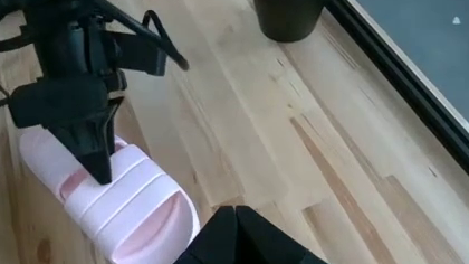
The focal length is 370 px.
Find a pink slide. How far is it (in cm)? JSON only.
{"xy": [133, 213], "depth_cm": 33.2}
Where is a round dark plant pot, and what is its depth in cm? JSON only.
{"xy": [289, 10], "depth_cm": 46.9}
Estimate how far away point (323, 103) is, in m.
0.476
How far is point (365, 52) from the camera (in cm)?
50.3
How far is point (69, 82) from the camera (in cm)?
28.3
